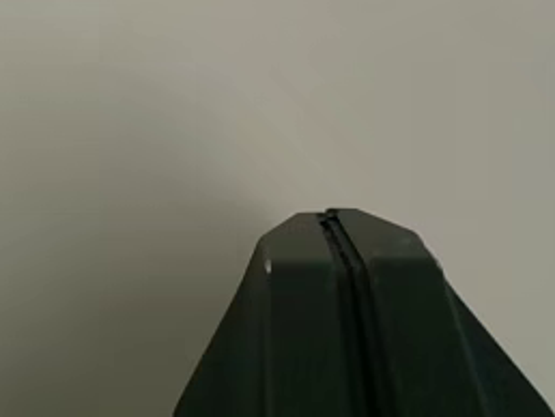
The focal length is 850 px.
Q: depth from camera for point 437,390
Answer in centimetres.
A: 6.4 cm
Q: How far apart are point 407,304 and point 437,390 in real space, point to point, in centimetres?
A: 0.9 cm
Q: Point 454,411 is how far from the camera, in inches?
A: 2.5 in
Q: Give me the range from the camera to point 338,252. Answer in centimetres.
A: 7.8 cm
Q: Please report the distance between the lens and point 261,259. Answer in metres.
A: 0.076 m
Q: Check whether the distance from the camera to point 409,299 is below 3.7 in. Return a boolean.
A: true
